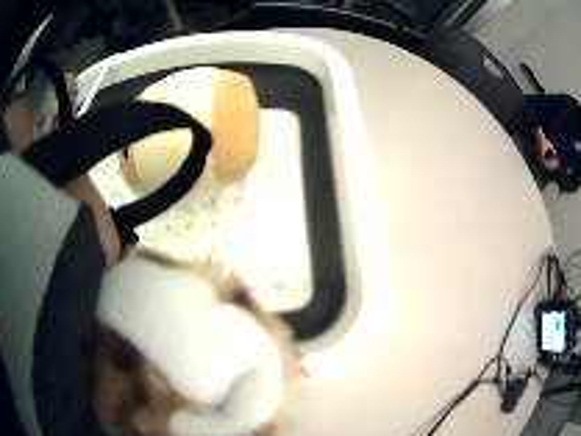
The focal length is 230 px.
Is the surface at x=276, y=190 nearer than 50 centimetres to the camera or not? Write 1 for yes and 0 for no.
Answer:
1
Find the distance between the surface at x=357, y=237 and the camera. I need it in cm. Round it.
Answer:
16 centimetres
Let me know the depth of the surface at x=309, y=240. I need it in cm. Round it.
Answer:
25 centimetres
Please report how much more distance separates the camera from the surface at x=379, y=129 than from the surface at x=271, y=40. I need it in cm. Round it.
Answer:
15 centimetres
